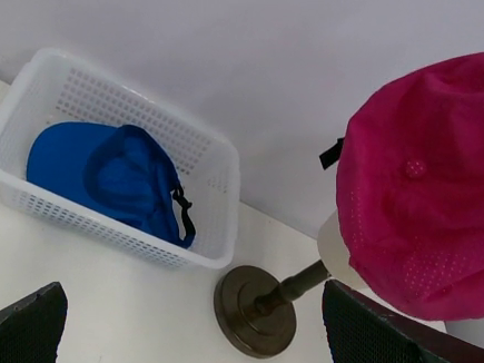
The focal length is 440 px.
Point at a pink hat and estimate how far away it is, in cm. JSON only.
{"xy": [450, 186], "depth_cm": 28.3}
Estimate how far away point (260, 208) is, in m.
0.876
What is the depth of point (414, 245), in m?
0.286
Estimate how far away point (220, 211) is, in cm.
68.6
